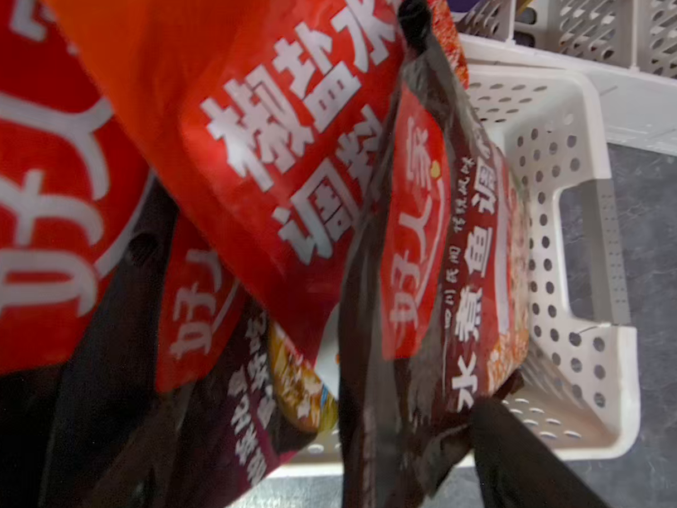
Which direction in the camera image, right or left, would you advise sending the gripper so it ends up farther from the black condiment packet @ x=420, y=287? left
Bucketing x into two bins where bin 0 is the left half, which does the part of the basket @ x=559, y=206 fall in, column 1 or column 0? column 1
Scanning the photo from its left edge to its right, does the centre come before or after the basket @ x=559, y=206? before
Which appears later when sweeping across the photo from right to left, the orange-red condiment packet @ x=252, y=83 or the black condiment packet @ x=420, y=287? the orange-red condiment packet
In top-left-origin pixel coordinates, would checking whether the y of the orange-red condiment packet @ x=252, y=83 exceeds the y of the black condiment packet @ x=420, y=287 return true? no
